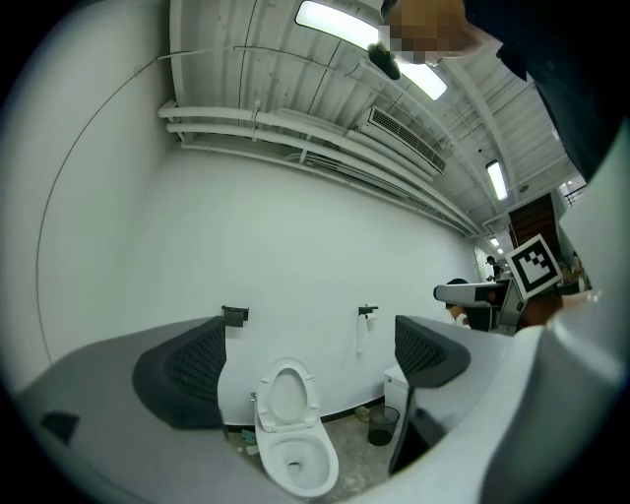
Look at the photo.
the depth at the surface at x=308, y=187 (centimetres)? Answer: 153.0 cm
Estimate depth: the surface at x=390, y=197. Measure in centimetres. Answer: 186.7 cm
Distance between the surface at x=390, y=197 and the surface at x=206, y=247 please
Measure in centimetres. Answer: 221.5 cm
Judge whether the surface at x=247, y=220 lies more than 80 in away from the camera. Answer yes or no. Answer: no
